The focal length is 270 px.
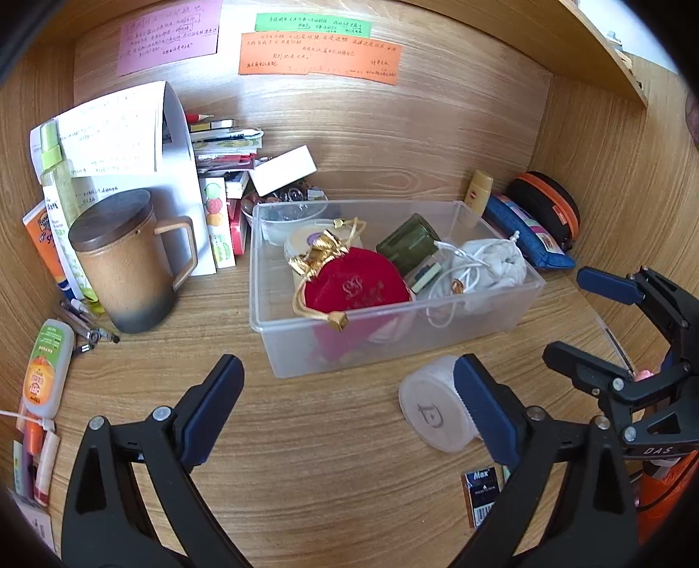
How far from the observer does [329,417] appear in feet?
0.589

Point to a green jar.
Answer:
(409, 243)

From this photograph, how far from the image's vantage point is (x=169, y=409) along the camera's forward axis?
6.5 cm

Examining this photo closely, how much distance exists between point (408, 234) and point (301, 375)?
0.499 ft

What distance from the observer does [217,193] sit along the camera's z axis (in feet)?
0.762

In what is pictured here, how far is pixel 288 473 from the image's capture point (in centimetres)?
14.3

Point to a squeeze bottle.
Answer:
[46, 369]

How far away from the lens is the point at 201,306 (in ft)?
0.790

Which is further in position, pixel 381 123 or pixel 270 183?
pixel 381 123

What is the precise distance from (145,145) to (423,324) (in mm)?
244

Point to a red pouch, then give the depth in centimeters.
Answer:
[356,284], 18.6 centimeters

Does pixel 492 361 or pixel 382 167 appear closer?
pixel 492 361

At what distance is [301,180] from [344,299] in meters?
0.205

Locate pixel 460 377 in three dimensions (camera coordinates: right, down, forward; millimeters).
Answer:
(47, 40, 102)

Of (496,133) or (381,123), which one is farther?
(496,133)

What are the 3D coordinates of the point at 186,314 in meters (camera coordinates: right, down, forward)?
(-0.161, 0.032, 0.230)

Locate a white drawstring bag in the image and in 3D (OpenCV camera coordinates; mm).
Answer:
(489, 267), at (112, -12, 194)

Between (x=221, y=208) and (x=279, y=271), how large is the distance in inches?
3.73

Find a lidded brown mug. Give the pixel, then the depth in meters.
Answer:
(127, 262), 0.158 meters

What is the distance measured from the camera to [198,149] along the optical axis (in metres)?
0.202

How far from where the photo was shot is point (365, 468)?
0.499 feet

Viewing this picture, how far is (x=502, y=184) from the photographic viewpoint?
17.34 inches

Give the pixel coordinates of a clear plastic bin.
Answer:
[481,319]
